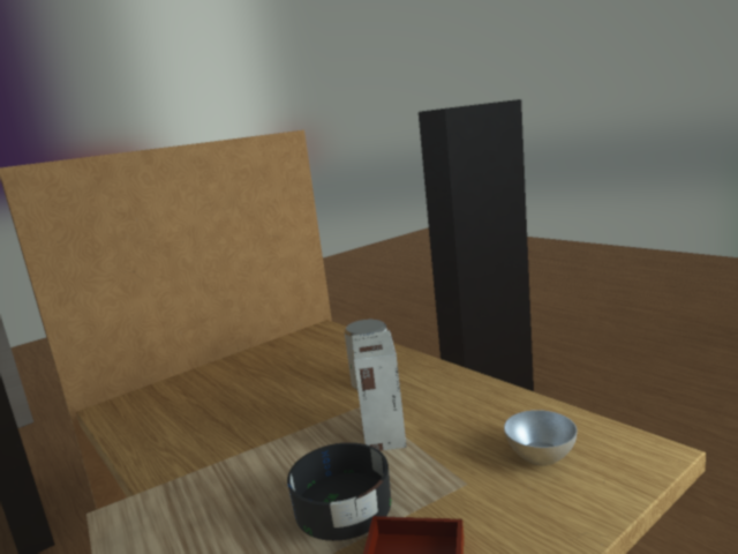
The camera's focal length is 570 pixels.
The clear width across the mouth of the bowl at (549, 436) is 8.9 cm.
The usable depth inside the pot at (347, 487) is 4.2 cm.
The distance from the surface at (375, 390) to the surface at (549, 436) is 24.5 cm.
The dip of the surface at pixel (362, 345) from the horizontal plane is 0°.
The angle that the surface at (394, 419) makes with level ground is 90°.
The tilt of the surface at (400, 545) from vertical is 90°.
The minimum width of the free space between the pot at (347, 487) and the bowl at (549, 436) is 16.2 cm.
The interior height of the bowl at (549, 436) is 3.7 cm.
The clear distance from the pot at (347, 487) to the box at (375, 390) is 5.1 cm.
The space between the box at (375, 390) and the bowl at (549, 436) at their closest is 13.8 cm.
